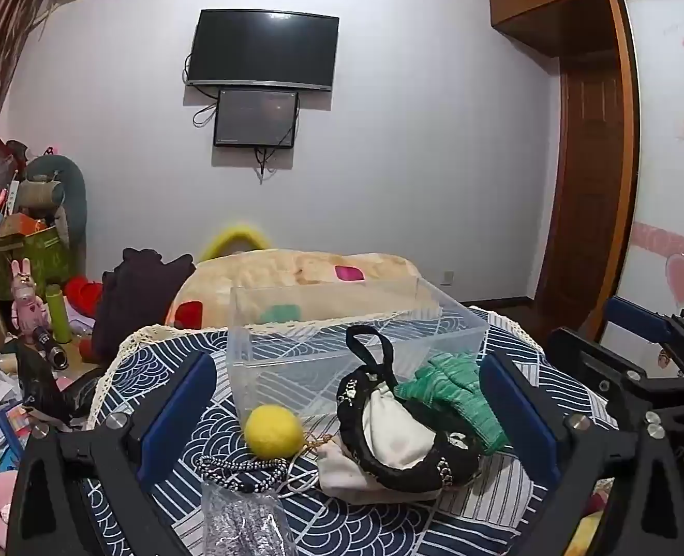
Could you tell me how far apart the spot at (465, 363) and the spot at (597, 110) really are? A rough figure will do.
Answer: 8 feet
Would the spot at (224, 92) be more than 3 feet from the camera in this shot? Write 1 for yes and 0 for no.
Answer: 1
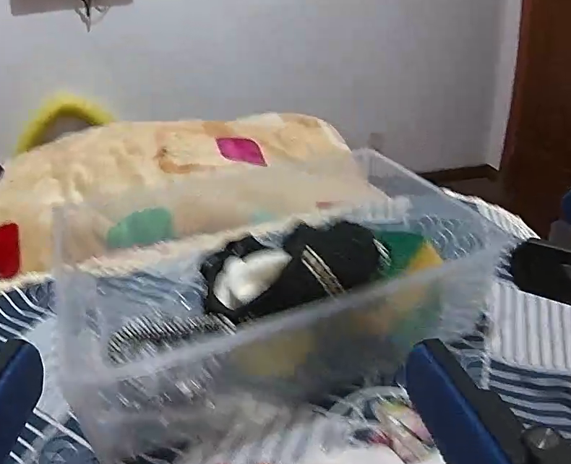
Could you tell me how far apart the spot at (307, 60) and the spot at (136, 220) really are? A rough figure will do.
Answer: 5 feet
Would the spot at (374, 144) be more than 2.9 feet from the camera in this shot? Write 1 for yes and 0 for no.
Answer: 1
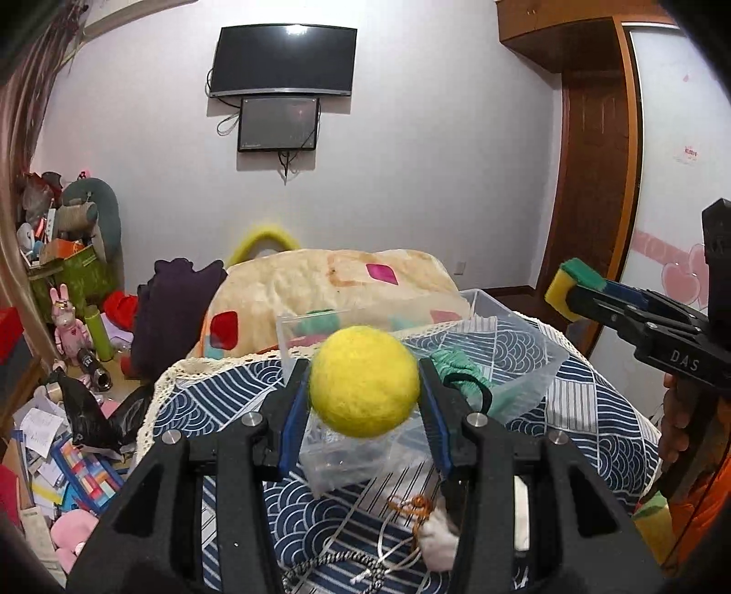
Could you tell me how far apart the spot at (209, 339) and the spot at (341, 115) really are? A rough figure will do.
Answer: 4 feet
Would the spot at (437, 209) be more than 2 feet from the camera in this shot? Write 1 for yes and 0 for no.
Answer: 1
